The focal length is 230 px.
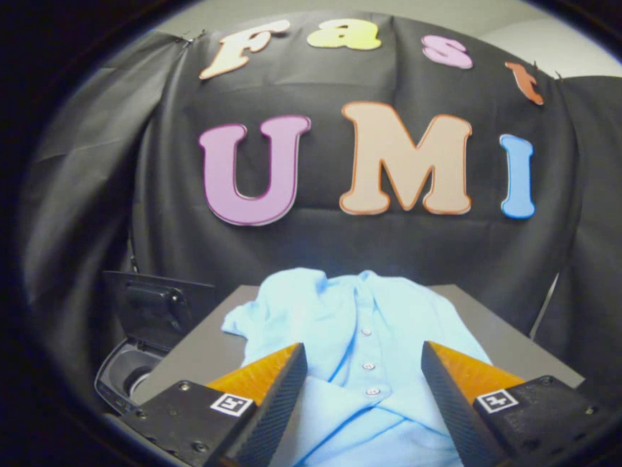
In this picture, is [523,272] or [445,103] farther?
[523,272]

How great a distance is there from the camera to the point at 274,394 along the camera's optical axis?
8.0 centimetres

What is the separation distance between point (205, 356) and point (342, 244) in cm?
41.6

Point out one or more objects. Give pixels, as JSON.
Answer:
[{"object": "washing machine", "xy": [123, 375]}, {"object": "tabletop", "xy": [206, 343]}, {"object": "light blue shirt", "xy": [364, 357]}]

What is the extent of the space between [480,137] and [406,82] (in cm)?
25.9

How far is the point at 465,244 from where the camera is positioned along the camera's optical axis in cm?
50.3

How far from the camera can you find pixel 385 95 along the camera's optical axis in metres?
0.462

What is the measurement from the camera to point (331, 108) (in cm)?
47.9

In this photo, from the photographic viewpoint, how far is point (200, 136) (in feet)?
1.799

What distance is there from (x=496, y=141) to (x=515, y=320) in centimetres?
68.8

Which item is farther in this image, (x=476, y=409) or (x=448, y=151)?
(x=448, y=151)

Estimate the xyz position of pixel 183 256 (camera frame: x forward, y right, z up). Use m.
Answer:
(0.611, -0.378, -0.066)

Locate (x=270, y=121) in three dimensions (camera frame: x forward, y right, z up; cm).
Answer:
(50.7, -11.5, 30.6)

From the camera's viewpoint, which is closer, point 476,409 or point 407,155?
point 476,409

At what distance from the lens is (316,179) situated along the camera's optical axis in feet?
1.682

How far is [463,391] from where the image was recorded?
61 mm

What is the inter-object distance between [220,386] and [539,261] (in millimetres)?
861

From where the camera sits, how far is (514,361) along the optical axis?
113 millimetres
